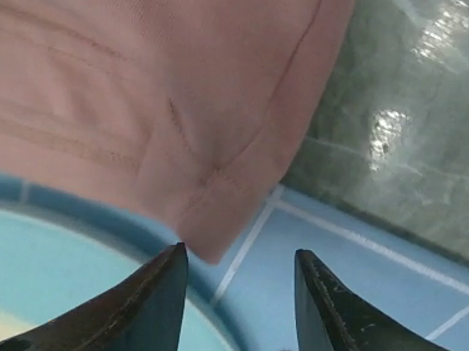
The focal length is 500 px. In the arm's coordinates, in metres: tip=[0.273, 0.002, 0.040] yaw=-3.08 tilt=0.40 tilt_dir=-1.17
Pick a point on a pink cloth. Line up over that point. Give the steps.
Pink cloth: at (127, 52)
Where the gripper would land: (246, 238)
Gap right in the image ≈ -0.034 m
Gap up in the image ≈ 0.057 m
Image right, in the arm's axes = (cos(yaw), sin(yaw)) = (cos(-3.08), sin(-3.08)) = (-0.998, -0.062)
Image up, in the arm's axes = (-sin(yaw), cos(yaw)) = (0.062, -0.998)
Move = gap right * image right + gap up * image up = -0.034 * (-0.998, -0.062) + 0.057 * (0.062, -0.998) = (0.037, -0.055) m
Target = tip + move = (0.273, 0.002) + (0.037, -0.055) = (0.310, -0.053) m
Distance to move = sqrt(0.037^2 + (-0.055)^2) = 0.066 m
Lined up already (within 0.02 m)? 0.066 >= 0.02, so no
